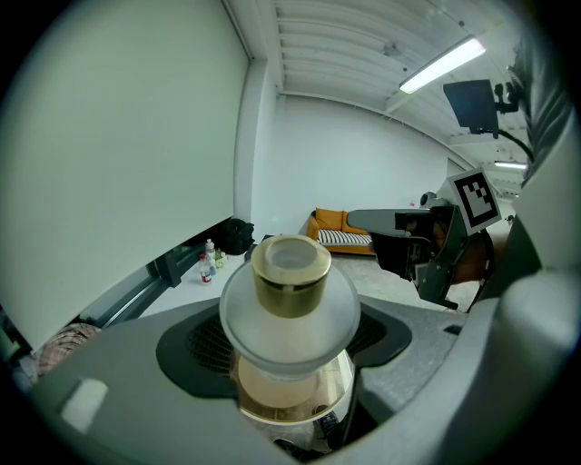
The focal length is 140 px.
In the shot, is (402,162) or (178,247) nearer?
(178,247)

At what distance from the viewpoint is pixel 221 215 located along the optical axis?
4.069ft

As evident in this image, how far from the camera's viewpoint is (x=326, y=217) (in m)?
2.36

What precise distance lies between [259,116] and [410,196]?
318.2 cm

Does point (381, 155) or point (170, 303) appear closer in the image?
point (170, 303)

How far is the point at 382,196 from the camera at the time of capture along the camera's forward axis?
2.38 meters

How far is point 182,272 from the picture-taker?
865mm

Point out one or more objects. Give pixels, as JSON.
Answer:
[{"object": "gold cap", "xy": [290, 272]}, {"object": "small container", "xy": [289, 310]}]

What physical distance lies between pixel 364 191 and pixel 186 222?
2.72 metres

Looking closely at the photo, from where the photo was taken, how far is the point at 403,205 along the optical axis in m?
2.41

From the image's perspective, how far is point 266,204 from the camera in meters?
2.27

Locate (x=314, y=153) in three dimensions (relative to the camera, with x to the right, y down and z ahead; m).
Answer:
(0.439, -1.359, 2.183)

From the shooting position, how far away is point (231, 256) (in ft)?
4.07

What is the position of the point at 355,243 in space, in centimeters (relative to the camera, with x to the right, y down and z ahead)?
(101.9, 18.4, 199.5)

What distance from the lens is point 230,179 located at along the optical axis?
51.00 inches

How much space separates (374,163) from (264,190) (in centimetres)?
209.3

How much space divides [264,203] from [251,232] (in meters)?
0.90
